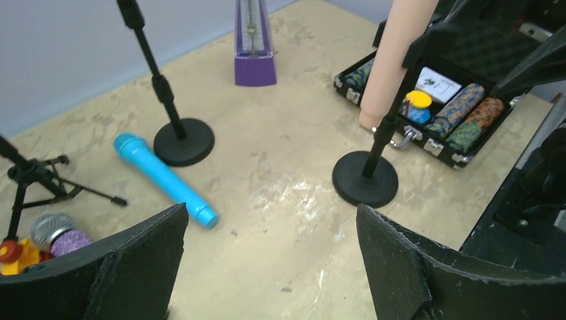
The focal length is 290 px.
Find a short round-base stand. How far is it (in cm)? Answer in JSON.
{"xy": [370, 190], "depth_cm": 46.3}
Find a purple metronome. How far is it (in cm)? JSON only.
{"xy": [254, 63], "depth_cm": 59.3}
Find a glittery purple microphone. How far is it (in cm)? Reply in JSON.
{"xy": [57, 237], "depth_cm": 38.4}
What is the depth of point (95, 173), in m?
0.49
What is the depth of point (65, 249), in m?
0.37
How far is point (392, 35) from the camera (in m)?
0.25
